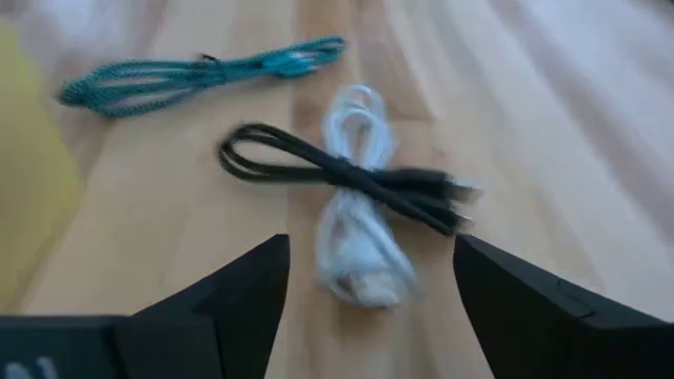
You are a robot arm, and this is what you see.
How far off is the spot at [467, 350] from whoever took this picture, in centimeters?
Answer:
12.4
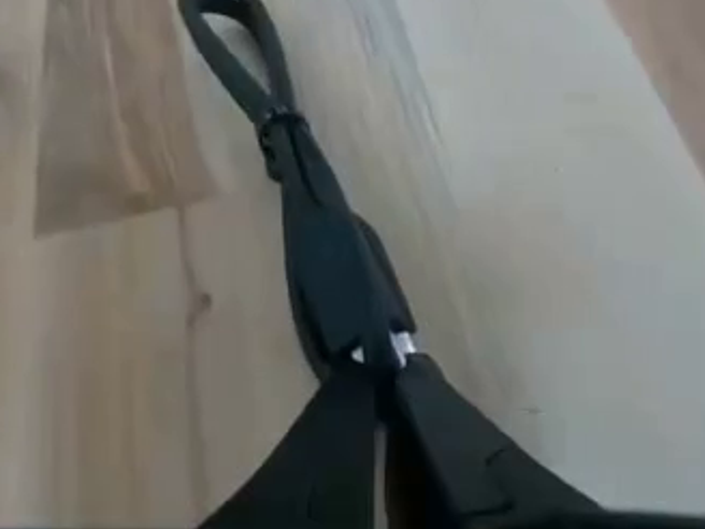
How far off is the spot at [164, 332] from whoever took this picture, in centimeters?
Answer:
11.6
